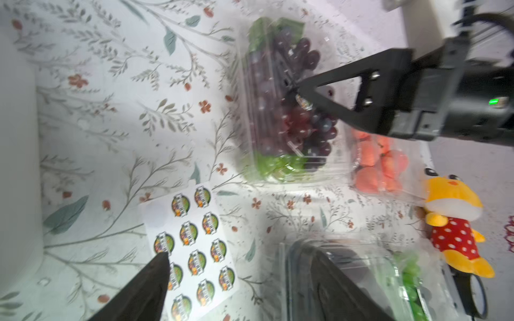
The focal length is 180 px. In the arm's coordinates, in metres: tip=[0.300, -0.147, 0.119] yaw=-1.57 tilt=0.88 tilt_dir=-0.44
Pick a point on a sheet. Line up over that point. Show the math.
Sheet: at (195, 244)
Going straight down, the gripper lands at: (196, 239)
Gap right in the image: about -0.001 m
Gap up in the image: about -0.005 m
Image right, in the arm's axes = (cos(yaw), sin(yaw)) = (cos(-1.57), sin(-1.57)) = (0.001, -1.000)
Image up, in the arm's axes = (-sin(yaw), cos(yaw)) = (1.000, 0.001)
Move = gap right * image right + gap up * image up = -0.001 * (0.001, -1.000) + (-0.005) * (1.000, 0.001) = (-0.005, 0.001) m
New position = tip + move = (0.300, -0.147) + (-0.005, 0.001) = (0.295, -0.146) m
Distance to move = sqrt((-0.005)^2 + 0.001^2) = 0.005 m
Lined up already (within 0.02 m)? 0.005 < 0.02, so yes
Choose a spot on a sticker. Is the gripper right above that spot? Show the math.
Sticker: at (304, 101)
Going straight down, the gripper lands at: (196, 239)
Gap right in the image: about 0.088 m
Gap up in the image: about 0.134 m
Image right, in the arm's axes = (cos(yaw), sin(yaw)) = (cos(-1.57), sin(-1.57)) = (0.001, -1.000)
Image up, in the arm's axes = (-sin(yaw), cos(yaw)) = (1.000, 0.001)
Move = gap right * image right + gap up * image up = 0.088 * (0.001, -1.000) + 0.134 * (1.000, 0.001) = (0.134, -0.088) m
New position = tip + move = (0.300, -0.147) + (0.134, -0.088) = (0.434, -0.235) m
Distance to move = sqrt(0.134^2 + (-0.088)^2) = 0.160 m
Lined up (within 0.02 m)? 0.160 >= 0.02, so no
